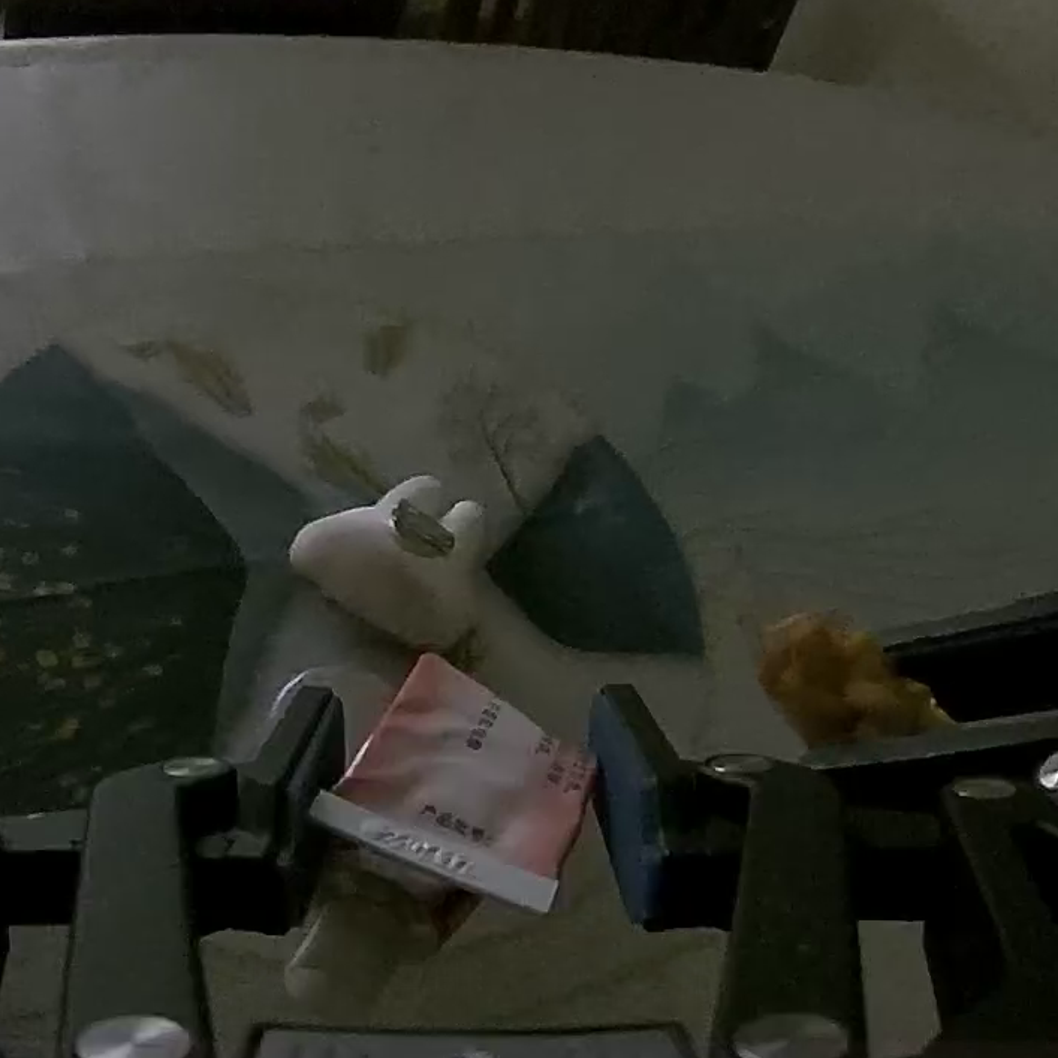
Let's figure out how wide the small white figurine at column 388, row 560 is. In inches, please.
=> 1.8 inches or so.
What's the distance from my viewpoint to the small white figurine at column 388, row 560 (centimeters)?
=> I'd estimate 30.2 centimeters.
